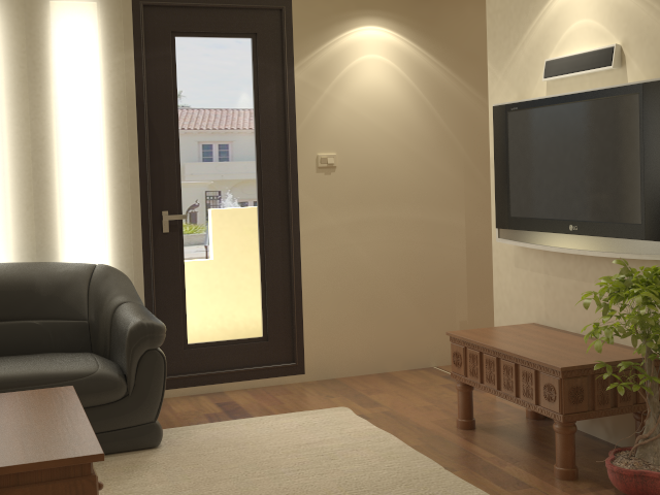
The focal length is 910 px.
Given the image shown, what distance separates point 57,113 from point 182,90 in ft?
2.53

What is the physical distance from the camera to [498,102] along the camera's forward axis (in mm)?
5177

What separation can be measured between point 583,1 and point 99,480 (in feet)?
10.5

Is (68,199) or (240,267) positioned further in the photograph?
(240,267)

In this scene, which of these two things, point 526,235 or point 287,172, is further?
point 287,172

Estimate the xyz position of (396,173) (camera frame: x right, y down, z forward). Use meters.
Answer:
(0.44, -0.49, 6.09)

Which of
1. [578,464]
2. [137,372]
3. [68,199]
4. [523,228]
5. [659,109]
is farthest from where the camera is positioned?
[68,199]

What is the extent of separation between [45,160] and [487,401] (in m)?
2.90

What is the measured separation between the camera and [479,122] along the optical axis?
628 cm

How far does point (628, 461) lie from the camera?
12.1 feet

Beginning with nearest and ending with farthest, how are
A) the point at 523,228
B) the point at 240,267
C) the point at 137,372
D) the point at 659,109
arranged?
the point at 659,109 → the point at 137,372 → the point at 523,228 → the point at 240,267

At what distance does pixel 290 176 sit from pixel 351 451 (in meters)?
2.02

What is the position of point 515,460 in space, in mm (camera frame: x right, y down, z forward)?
(846, 972, 4230)

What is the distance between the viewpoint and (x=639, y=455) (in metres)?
3.71

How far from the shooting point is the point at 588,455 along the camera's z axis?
4.27m

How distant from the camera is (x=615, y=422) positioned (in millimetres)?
4402

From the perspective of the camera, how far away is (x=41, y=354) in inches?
186

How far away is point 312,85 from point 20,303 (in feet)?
7.43

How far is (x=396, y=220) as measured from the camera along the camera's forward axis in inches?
240

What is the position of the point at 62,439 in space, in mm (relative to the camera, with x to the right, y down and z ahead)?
(-892, 640, 3059)

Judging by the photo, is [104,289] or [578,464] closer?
[578,464]

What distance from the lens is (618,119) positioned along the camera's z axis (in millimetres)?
4055

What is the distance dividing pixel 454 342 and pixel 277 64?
7.12 feet
